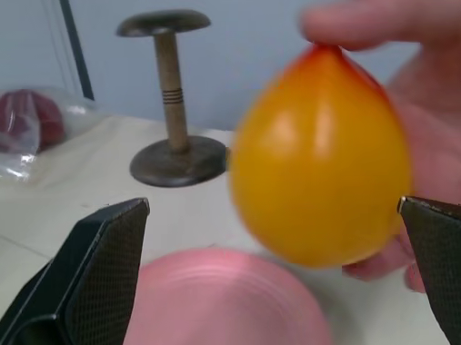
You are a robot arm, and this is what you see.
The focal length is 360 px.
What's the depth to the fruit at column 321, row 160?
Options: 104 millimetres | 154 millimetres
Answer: 104 millimetres
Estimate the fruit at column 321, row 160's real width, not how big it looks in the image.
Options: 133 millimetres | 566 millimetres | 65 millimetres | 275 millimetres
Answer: 65 millimetres
